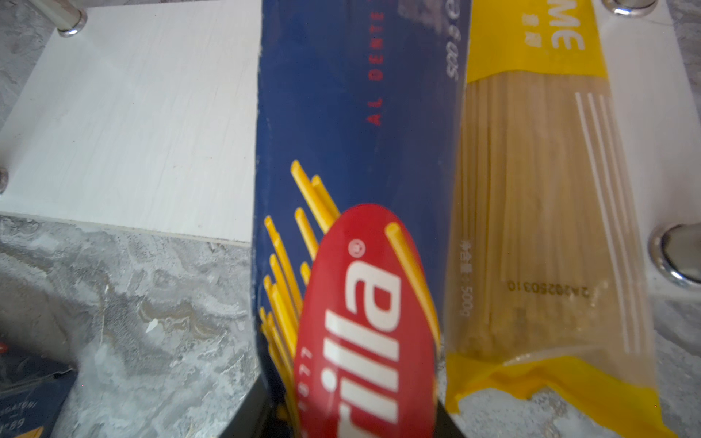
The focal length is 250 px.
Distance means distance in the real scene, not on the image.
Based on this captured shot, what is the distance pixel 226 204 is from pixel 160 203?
50 millimetres

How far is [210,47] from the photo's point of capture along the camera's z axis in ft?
0.67

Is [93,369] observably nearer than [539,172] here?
No

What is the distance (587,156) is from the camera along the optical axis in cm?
11.1

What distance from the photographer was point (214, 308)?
0.21 metres

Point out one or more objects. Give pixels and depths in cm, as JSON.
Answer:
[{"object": "yellow bag", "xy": [531, 190], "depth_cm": 11.1}]

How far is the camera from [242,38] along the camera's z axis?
20.1cm

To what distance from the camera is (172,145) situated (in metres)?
0.18

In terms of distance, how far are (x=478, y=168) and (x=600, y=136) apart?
5.4 centimetres

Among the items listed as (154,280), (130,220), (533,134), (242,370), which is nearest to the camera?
(533,134)

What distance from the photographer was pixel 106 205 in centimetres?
17.7

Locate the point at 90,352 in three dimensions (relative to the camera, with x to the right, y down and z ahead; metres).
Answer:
(-0.215, 0.115, 0.217)

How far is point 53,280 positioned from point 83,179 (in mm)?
135

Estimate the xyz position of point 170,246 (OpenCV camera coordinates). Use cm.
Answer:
(-15.5, 2.8, 23.4)

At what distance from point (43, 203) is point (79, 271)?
0.09 metres

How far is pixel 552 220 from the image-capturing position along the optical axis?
0.10 metres

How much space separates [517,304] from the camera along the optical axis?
0.10 meters

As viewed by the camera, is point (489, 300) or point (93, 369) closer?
point (489, 300)
